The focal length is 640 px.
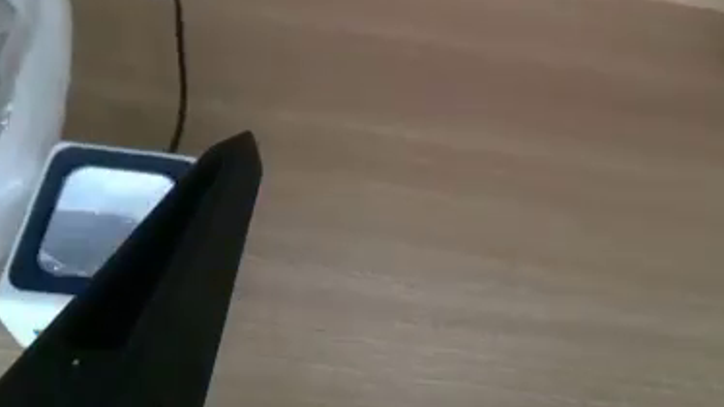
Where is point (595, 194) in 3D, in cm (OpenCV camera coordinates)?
(18.7, -0.7, 48.5)

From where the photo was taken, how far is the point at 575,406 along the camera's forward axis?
0.401m

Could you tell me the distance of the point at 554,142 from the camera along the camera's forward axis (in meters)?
0.509

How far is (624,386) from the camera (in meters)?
0.407

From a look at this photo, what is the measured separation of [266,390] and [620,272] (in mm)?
262

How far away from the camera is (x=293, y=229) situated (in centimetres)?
46.0

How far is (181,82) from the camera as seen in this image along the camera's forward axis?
0.521 metres

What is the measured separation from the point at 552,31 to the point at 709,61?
160mm

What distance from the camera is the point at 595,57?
0.563 meters

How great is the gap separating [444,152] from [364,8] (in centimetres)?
17.0

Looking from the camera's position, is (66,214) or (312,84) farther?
(312,84)

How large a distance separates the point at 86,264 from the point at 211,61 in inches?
8.71

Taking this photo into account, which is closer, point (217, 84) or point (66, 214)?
point (66, 214)

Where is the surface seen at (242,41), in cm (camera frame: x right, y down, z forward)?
(-9.8, -13.8, 55.0)

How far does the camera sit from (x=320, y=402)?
0.400 metres

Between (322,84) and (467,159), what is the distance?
0.449ft

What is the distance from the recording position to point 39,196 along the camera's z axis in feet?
1.291

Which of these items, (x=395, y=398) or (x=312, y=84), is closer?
(x=395, y=398)

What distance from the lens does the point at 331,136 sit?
0.502 m

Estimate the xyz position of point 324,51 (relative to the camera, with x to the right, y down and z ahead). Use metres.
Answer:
(-0.030, -0.131, 0.548)

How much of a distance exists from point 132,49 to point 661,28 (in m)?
0.488
